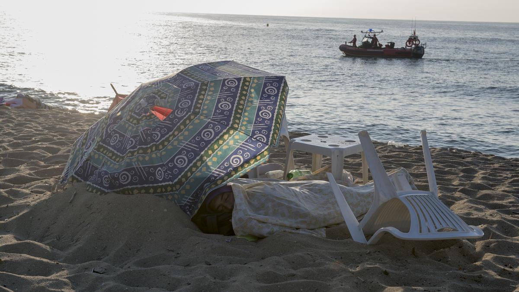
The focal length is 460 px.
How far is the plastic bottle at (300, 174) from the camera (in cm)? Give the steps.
Edges: (286, 176), (311, 171)
Physical size ≈ 24.1 cm
Size in pixels = √((311 − 286)² + (176 − 171)²) = 25 px
Distance = focal length × physical size / size in pixels = 460 × 24.1 / 25 = 443.4 cm
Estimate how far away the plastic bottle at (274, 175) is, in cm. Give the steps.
Edges: (264, 174), (283, 174)
Physical size ≈ 18.4 cm
Size in pixels = 283 − 264 = 19 px
Distance = focal length × physical size / size in pixels = 460 × 18.4 / 19 = 445.5 cm
